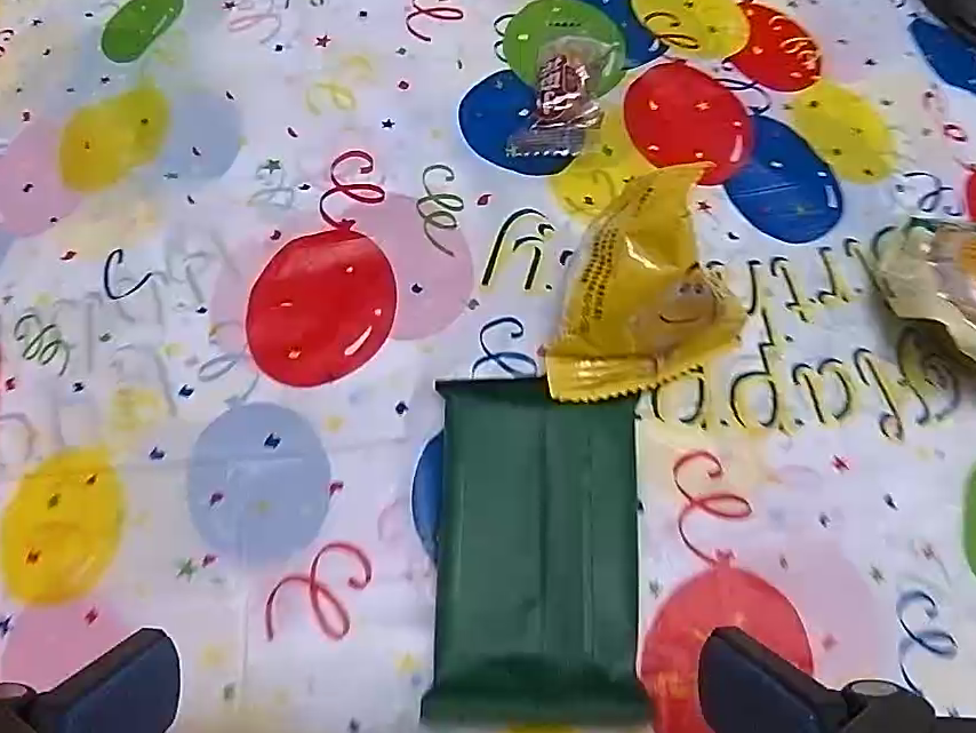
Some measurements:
The yellow packet at column 644, row 313 is where the small candy at column 954, row 278 has to end up. Which way does it move, left or right? Left.
Can you confirm whether the dark green snack packet at column 536, row 531 is wider than 25 mm? Answer yes or no. Yes.
Should the dark green snack packet at column 536, row 531 go down or up in the frame in order to reach the small candy at column 954, row 278? Up.
The small candy at column 954, row 278 is the destination. Which way should the dark green snack packet at column 536, row 531 be pushed: left or right? Right.
From what you can see on screen, is the dark green snack packet at column 536, row 531 up or down from the yellow packet at column 644, row 313? Down.
